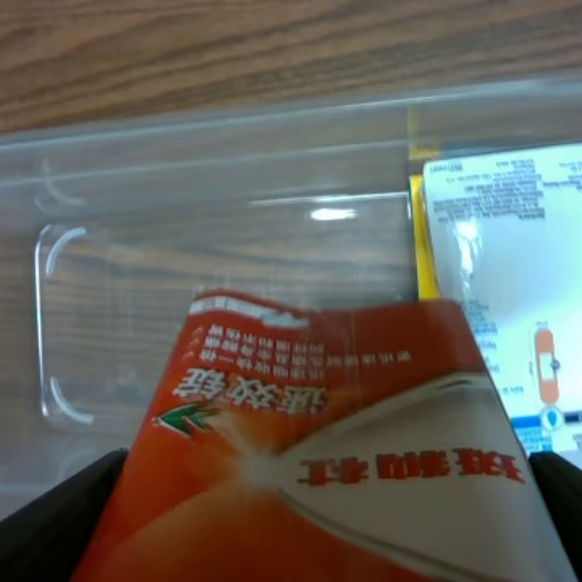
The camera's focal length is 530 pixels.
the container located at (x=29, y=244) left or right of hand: left
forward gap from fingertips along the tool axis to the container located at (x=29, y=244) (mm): 194
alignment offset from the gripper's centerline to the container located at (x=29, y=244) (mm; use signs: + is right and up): -161, -24
